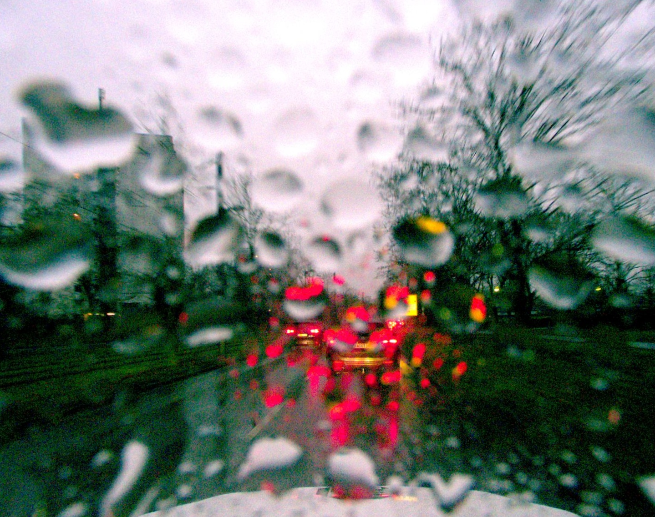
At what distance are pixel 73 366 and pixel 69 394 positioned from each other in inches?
324

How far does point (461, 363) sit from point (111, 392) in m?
9.49

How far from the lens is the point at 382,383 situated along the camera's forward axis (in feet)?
32.4

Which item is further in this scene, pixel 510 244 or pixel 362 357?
pixel 510 244

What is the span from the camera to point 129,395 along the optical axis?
29.1 feet

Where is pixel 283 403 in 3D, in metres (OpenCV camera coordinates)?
(-0.79, 2.66, 8.01)

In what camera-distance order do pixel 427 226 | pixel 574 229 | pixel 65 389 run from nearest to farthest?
pixel 65 389 < pixel 574 229 < pixel 427 226

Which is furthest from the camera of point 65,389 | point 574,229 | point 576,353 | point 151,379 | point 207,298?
point 207,298

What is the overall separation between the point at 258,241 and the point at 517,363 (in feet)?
49.6

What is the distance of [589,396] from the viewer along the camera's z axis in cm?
719

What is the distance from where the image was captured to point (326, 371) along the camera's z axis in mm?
9987

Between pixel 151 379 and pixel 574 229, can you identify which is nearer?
pixel 151 379

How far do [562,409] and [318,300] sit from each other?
560 cm

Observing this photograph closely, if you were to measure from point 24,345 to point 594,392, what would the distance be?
35.6 m

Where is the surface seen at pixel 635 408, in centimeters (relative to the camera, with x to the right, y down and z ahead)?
(456, 216, 608)

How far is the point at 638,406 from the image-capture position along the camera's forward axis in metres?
6.10

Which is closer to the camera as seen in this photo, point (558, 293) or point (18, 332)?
point (18, 332)

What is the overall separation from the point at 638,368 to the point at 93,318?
150 ft

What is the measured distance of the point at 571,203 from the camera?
9982mm

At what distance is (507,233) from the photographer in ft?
59.4

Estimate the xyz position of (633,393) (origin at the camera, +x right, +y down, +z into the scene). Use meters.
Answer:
(5.23, 2.26, 7.06)

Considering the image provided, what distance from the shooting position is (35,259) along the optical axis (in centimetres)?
4646

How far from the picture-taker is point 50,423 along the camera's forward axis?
6.67 meters
